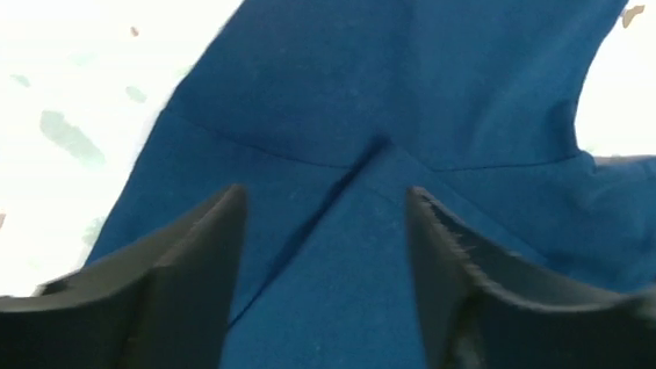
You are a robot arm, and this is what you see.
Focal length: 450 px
1. Would you say the navy cloth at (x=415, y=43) is less than 0.054 meters from the gripper's fingertips?
[A] Yes
[B] No
B
